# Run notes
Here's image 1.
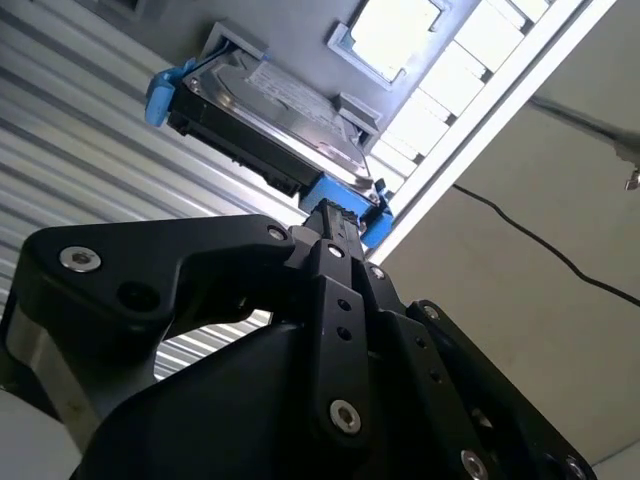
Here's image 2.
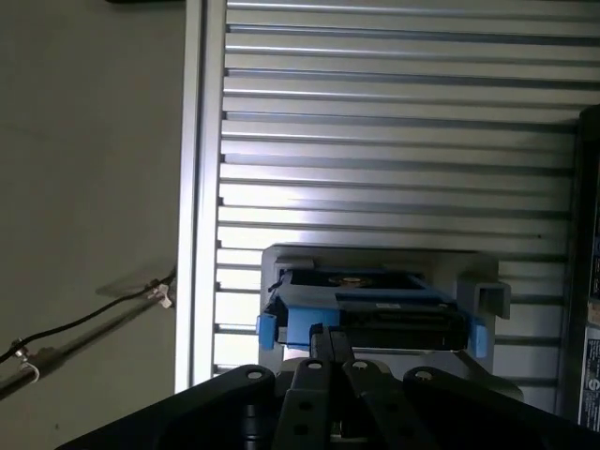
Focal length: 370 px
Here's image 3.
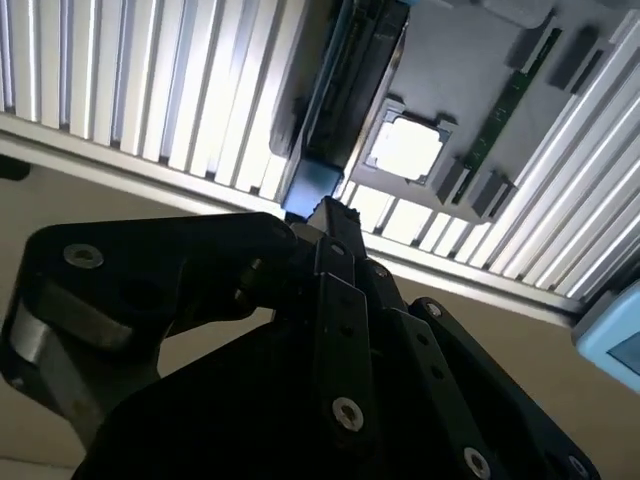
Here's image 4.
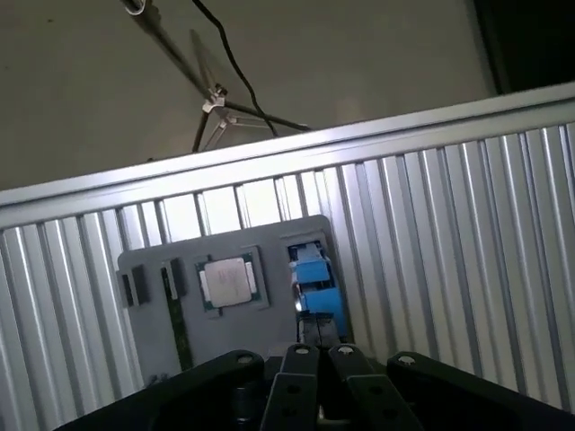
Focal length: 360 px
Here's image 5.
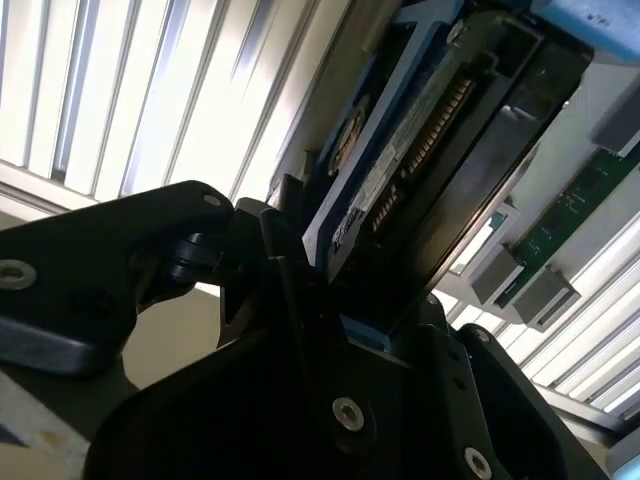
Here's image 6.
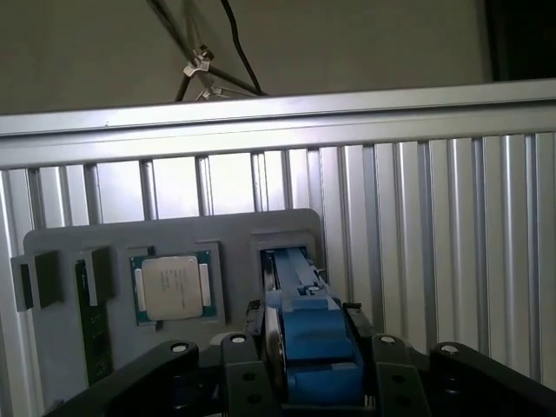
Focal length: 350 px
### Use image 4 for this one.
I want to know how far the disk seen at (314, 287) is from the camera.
around 197 mm

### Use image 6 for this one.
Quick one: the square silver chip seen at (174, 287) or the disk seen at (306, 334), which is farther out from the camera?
the square silver chip

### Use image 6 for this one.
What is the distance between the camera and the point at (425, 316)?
around 254 mm

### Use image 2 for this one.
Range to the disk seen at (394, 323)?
around 192 mm

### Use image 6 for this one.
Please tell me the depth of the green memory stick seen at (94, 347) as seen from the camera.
around 222 mm

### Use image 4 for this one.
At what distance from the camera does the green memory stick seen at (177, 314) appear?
around 327 mm

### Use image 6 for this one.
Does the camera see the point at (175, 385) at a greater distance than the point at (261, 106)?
no

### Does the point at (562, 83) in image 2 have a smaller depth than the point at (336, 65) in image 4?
yes

